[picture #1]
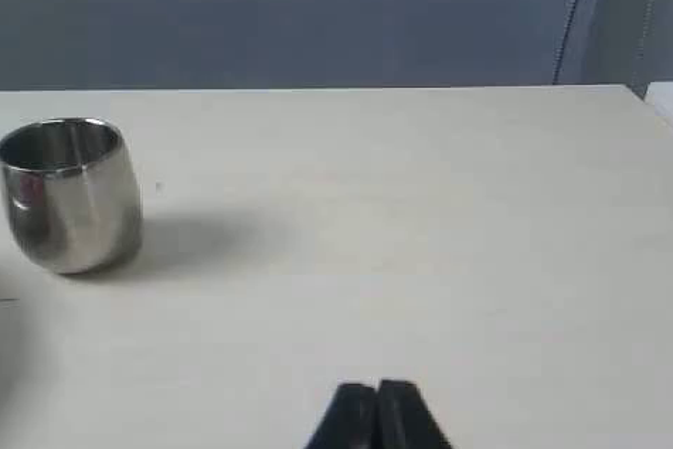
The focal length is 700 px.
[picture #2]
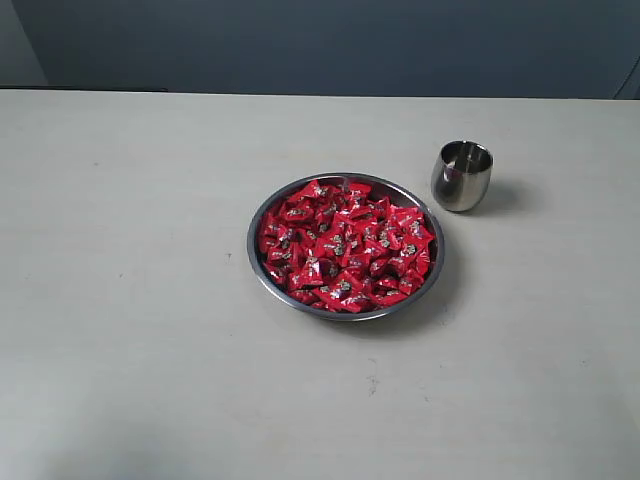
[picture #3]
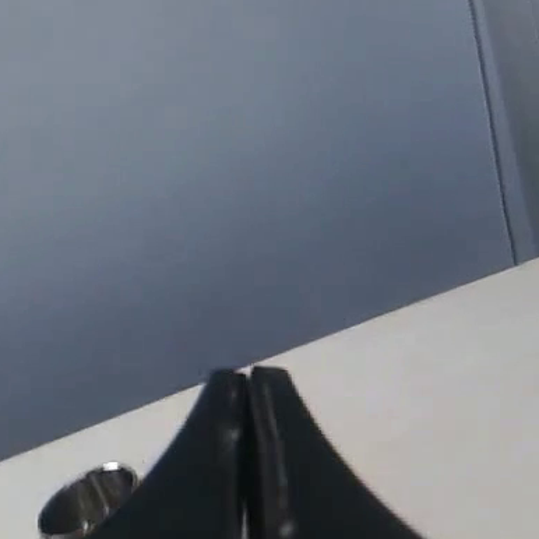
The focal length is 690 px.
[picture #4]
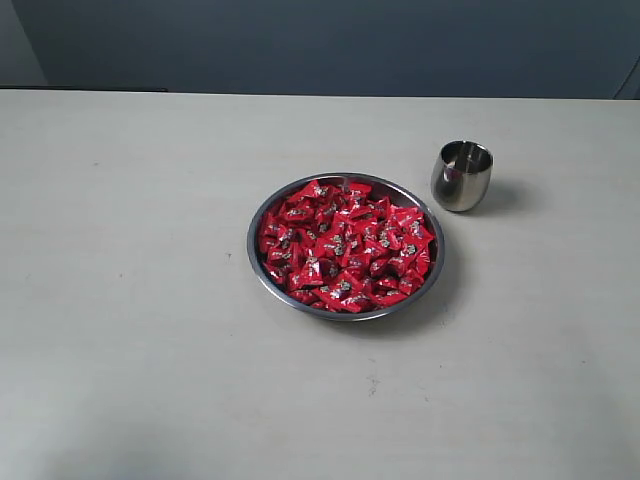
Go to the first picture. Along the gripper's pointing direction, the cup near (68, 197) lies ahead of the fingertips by 269 millimetres.
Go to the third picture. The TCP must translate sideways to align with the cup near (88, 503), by 108 millimetres left.
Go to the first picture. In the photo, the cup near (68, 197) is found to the left of the gripper.
